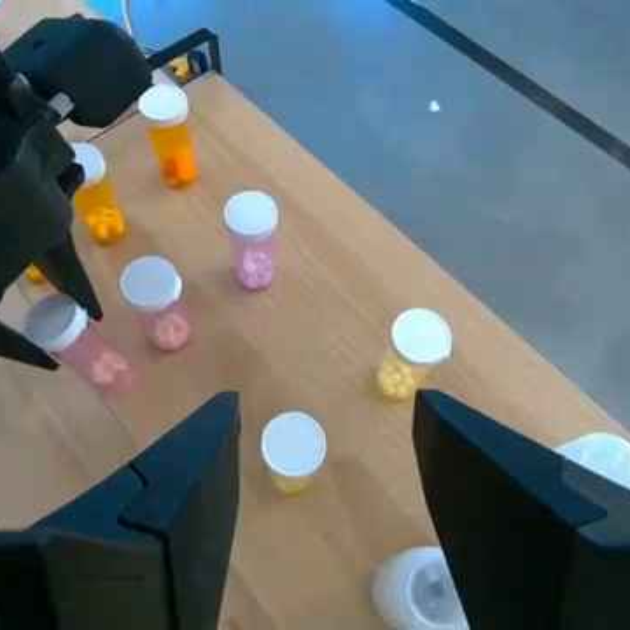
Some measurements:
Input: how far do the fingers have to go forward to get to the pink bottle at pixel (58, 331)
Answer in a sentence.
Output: The forward offset of the pink bottle at pixel (58, 331) from the gripper's fingertips along the gripper's axis is 0.133 m.
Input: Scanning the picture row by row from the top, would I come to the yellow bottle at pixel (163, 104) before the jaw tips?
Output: Yes.
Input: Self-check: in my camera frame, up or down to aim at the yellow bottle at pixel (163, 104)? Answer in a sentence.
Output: As shown by the wrist cam, the gripper reaches the yellow bottle at pixel (163, 104) in aim by moving up.
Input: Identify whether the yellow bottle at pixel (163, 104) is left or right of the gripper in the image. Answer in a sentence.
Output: Compared with the jaws, the yellow bottle at pixel (163, 104) is off to the left.
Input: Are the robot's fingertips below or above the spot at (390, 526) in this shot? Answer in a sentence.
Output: In the shot, the robot's fingertips are above the spot at (390, 526).
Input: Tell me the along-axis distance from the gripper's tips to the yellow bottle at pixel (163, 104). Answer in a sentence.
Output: In the gripper's forward direction, the gap from the tips to the yellow bottle at pixel (163, 104) measures 0.237 m.
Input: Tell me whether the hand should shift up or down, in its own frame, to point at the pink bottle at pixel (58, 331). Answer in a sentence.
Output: In gripper coordinates, the vertical direction toward the pink bottle at pixel (58, 331) is down.
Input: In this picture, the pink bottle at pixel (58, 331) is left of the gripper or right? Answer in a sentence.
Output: With the gripper as reference, the pink bottle at pixel (58, 331) sits to the left.
